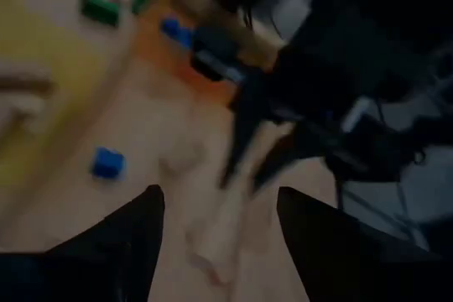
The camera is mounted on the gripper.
how far forward along the gripper's pointing direction is the small blue brick at 108,164 relative to the finger tips
Reply in plain English.

To be level with the small blue brick at 108,164, the gripper must still advance 0.188 m.

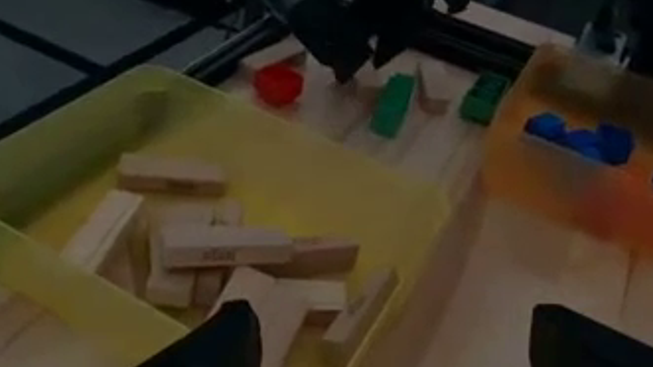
how far forward along the gripper's pointing direction is the pale block at 200,247 relative to the finger tips
Reply in plain English.

To be level with the pale block at 200,247, the gripper must still advance 0.258 m.

